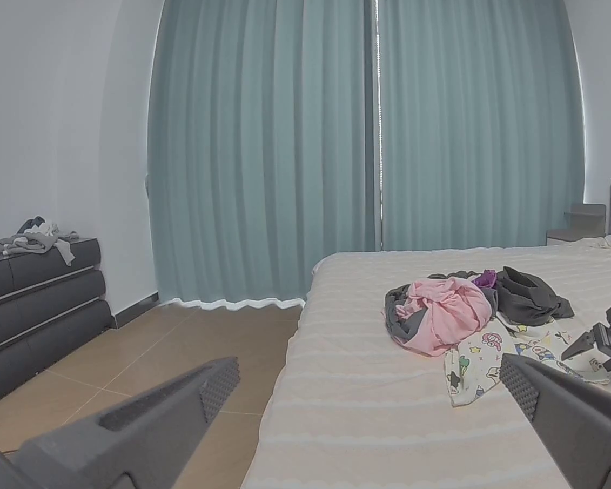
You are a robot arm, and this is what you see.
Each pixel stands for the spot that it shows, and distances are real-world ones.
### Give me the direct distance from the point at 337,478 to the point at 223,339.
138.0 cm.

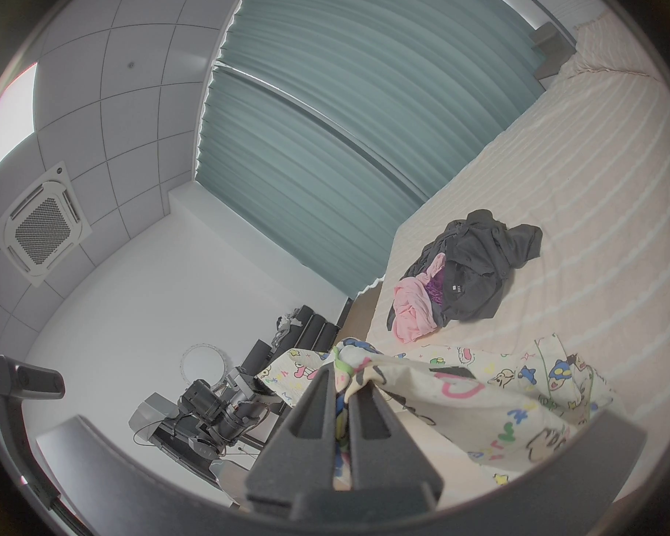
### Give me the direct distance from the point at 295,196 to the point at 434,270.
172.1 cm.

